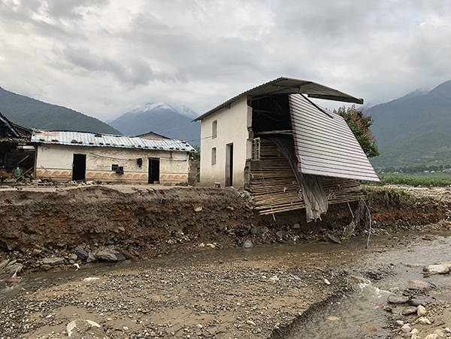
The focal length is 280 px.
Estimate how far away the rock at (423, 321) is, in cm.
507.0
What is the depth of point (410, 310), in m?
5.656
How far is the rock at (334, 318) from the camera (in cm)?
557.0
